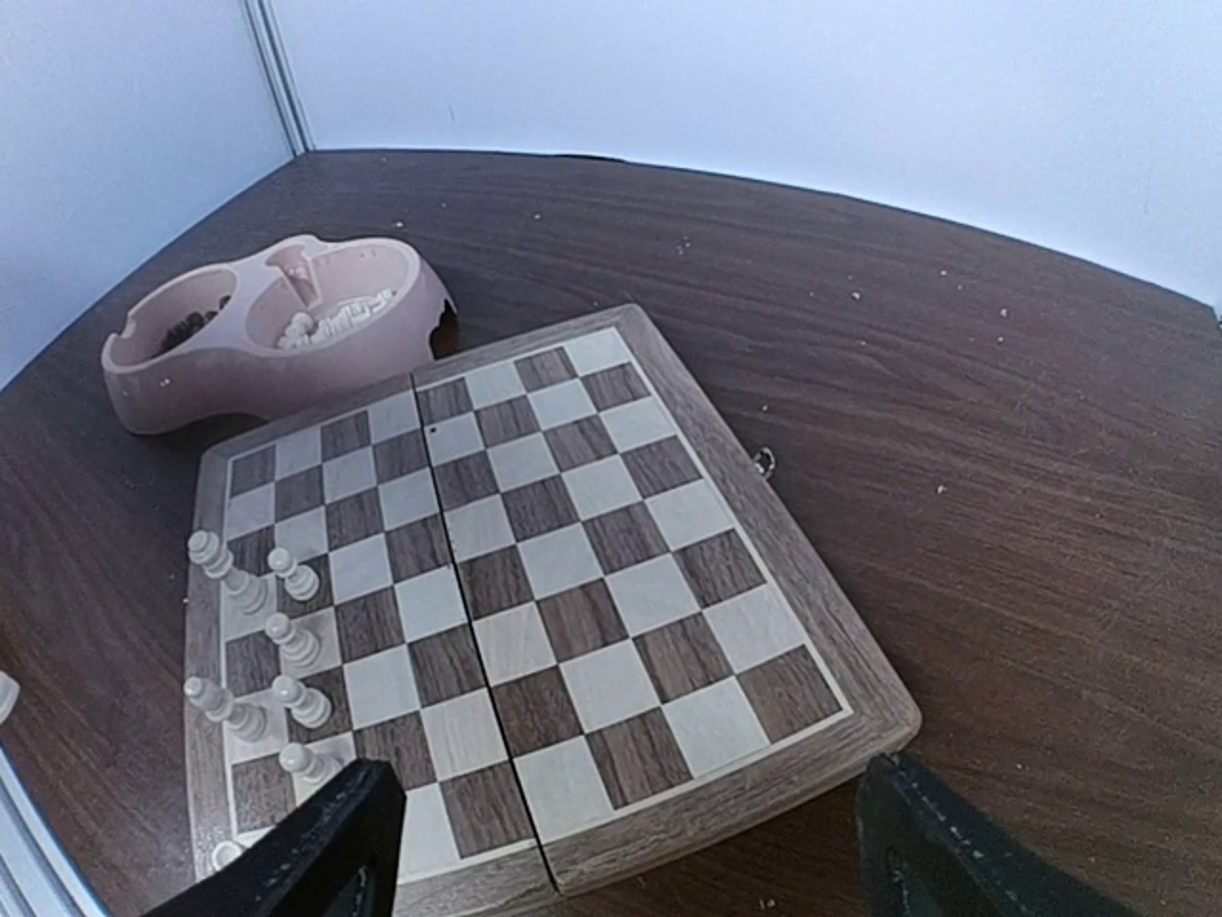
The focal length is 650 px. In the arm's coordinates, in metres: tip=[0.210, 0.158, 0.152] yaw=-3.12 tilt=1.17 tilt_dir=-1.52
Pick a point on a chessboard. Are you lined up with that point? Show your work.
Chessboard: at (604, 663)
Going straight down, the gripper lands at: (666, 883)
Error right in the image ≈ -0.019 m
Error up in the image ≈ 0.081 m
Image right, in the arm's axes = (cos(yaw), sin(yaw)) = (cos(-3.12), sin(-3.12)) = (-1.000, -0.022)
Image up, in the arm's axes = (-sin(yaw), cos(yaw)) = (0.022, -1.000)
Move = error right × image right + error up × image up = -0.019 × (-1.000, -0.022) + 0.081 × (0.022, -1.000) = (0.021, -0.081) m
Goal = tip + move = (0.210, 0.158) + (0.021, -0.081) = (0.231, 0.077) m
Length of the move = √(0.021² + (-0.081)²) = 0.084 m
Lined up (within 0.02 m)? 0.084 ≥ 0.02, so no
